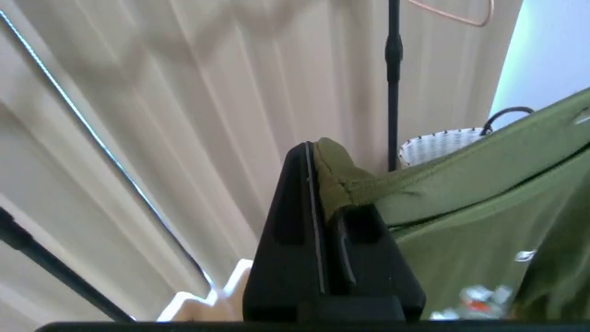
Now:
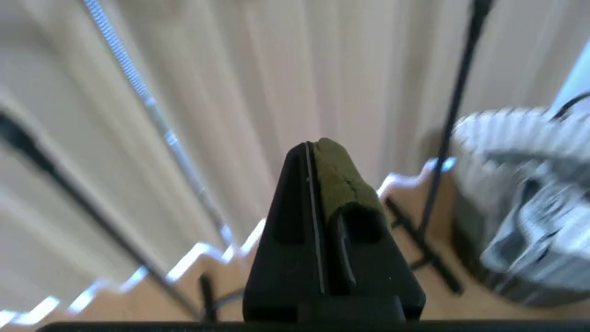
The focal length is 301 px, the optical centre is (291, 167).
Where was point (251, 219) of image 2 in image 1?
[230, 260]
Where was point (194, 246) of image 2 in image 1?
[176, 294]
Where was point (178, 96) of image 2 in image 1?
[145, 154]
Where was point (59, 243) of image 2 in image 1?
[35, 312]
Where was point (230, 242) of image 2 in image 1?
[213, 285]
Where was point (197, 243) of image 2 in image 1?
[179, 292]
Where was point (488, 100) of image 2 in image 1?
[432, 119]
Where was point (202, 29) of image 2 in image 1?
[161, 94]
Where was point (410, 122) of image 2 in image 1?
[366, 147]
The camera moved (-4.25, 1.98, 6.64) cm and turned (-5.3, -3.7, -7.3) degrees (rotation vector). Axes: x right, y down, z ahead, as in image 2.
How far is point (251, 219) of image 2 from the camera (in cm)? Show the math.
Same point in image 1: (230, 260)
Lens distortion: small
Corrected for the turn = (230, 260) rotated by (5.3, 3.7, 7.3) degrees = (242, 223)
Disparity in x = 242 - 251 = -9 px, too small to triangulate
Depth ≈ 106.9 cm
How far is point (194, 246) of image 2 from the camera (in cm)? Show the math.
Same point in image 1: (176, 294)
Lens distortion: small
Corrected for the turn = (176, 294) rotated by (5.3, 3.7, 7.3) degrees = (188, 247)
Disparity in x = 188 - 194 = -6 px, too small to triangulate
Depth ≈ 108.7 cm
